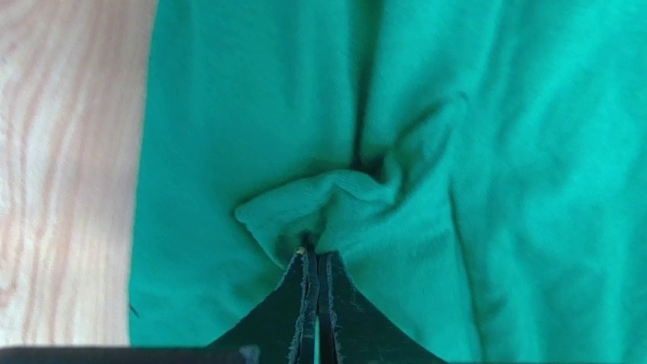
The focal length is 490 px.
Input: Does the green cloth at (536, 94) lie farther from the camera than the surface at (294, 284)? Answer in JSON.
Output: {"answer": true}
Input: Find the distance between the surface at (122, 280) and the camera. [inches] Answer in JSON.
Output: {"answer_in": 6.9}
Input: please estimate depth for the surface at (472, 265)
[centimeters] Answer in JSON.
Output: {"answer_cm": 16.3}
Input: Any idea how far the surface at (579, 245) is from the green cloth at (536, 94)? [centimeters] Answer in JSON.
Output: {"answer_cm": 5.6}
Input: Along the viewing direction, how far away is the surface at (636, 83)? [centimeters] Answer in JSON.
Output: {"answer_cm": 13.7}
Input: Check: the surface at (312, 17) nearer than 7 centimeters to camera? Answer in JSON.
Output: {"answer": false}
